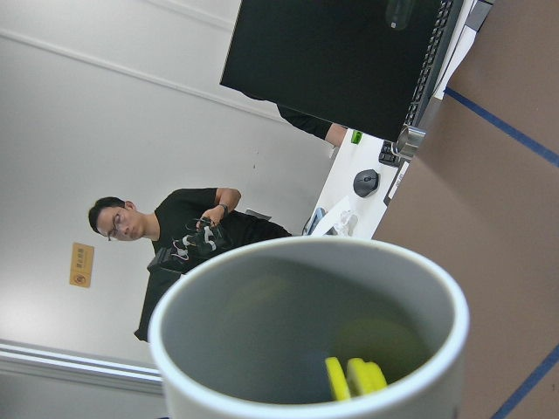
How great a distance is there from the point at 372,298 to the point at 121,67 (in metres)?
2.638

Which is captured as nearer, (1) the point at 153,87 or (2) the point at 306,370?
(2) the point at 306,370

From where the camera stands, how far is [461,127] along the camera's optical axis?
0.585 meters

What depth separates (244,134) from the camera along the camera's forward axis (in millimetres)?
2644

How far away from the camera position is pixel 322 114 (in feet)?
2.189

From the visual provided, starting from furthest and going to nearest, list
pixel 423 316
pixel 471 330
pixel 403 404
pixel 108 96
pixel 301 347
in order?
pixel 108 96 → pixel 471 330 → pixel 301 347 → pixel 423 316 → pixel 403 404

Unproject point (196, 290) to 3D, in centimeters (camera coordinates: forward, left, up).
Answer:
(12.4, 2.6, -2.5)

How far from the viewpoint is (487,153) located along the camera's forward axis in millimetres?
518

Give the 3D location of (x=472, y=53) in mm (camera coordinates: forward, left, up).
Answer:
(607, -288, 233)

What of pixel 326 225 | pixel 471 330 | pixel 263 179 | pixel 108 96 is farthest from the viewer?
pixel 263 179

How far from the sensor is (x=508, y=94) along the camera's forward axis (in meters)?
0.507

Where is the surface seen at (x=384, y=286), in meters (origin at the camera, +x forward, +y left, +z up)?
(0.133, -0.034, -0.026)

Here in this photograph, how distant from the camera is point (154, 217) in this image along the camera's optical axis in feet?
6.636

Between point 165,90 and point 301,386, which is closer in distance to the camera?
point 301,386

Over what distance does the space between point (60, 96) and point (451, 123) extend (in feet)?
8.211

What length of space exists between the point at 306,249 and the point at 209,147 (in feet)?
8.532

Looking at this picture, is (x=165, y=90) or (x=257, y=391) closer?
(x=257, y=391)

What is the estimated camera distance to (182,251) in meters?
1.593

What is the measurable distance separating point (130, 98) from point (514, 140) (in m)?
2.427

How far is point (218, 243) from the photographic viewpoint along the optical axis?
1.803 meters

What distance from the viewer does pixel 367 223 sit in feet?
3.460

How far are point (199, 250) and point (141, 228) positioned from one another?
0.461m

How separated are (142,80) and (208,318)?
260.5 cm
